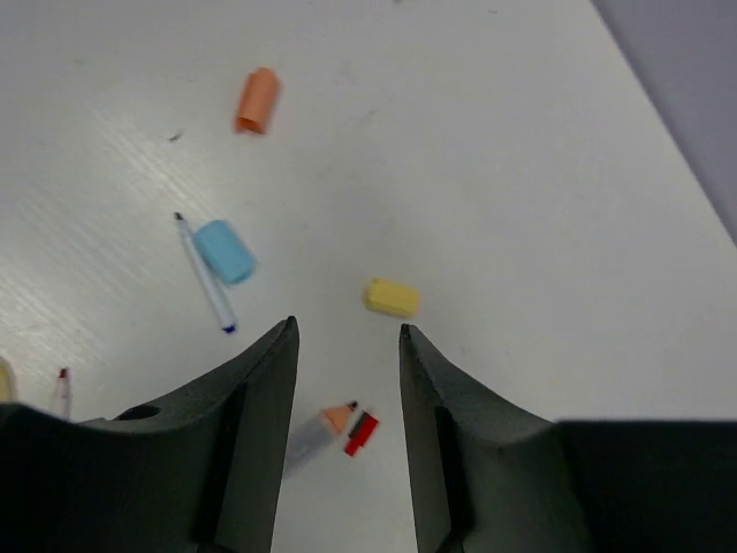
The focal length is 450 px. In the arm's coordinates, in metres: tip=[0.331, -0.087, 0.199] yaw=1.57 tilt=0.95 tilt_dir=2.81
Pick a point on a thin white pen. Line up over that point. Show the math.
Thin white pen: pixel (221, 308)
Spot straight below the gripper: (249, 302)
Offset right in the picture ≈ -0.019 m
Offset up in the picture ≈ -0.003 m
Picture right, in the arm's axes = (cos(yaw), sin(yaw)) = (cos(1.57), sin(1.57)) = (0.001, 1.000)
Picture up, in the arm's axes = (-sin(yaw), cos(yaw)) = (-1.000, 0.001)
Move = offset right × picture right + offset up × picture up = -0.019 × (0.001, 1.000) + (-0.003) × (-1.000, 0.001) = (0.003, -0.019) m
New position = tip + move = (0.331, -0.087) + (0.003, -0.019) = (0.334, -0.106) m
Distance to move = √(0.003² + (-0.019)²) = 0.019 m
Already lined up (within 0.02 m)? 0.019 < 0.02, so yes
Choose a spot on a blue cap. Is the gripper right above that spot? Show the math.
Blue cap: pixel (219, 244)
Spot straight below the gripper: (249, 302)
Offset right in the picture ≈ -0.023 m
Offset up in the picture ≈ 0.040 m
Picture right, in the arm's axes = (cos(yaw), sin(yaw)) = (cos(1.57), sin(1.57)) = (0.001, 1.000)
Picture up, in the arm's axes = (-sin(yaw), cos(yaw)) = (-1.000, 0.001)
Move = offset right × picture right + offset up × picture up = -0.023 × (0.001, 1.000) + 0.040 × (-1.000, 0.001) = (-0.040, -0.023) m
New position = tip + move = (0.331, -0.087) + (-0.040, -0.023) = (0.291, -0.110) m
Distance to move = √((-0.040)² + (-0.023)²) = 0.046 m
Lined up (within 0.02 m)? 0.046 ≥ 0.02, so no
